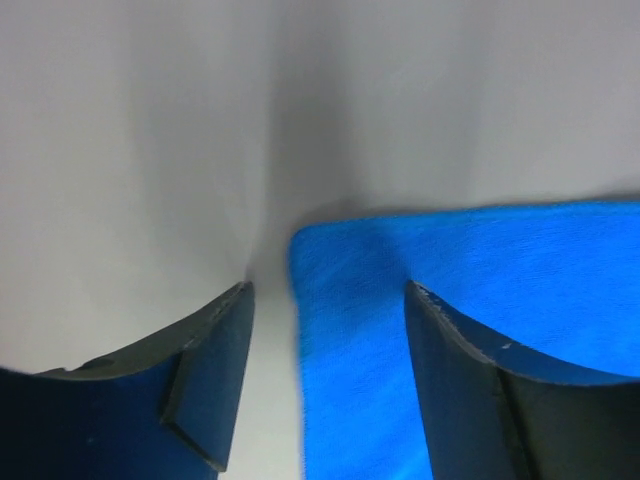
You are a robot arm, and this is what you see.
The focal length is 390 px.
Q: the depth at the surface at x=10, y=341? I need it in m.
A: 0.15 m
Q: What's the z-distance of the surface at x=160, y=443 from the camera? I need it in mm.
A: 71 mm
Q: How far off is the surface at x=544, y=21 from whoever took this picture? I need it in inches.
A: 5 in
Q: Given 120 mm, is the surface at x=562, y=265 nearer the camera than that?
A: No
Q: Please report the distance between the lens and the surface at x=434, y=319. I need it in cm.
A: 11 cm
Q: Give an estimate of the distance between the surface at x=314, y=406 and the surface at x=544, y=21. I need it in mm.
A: 172 mm
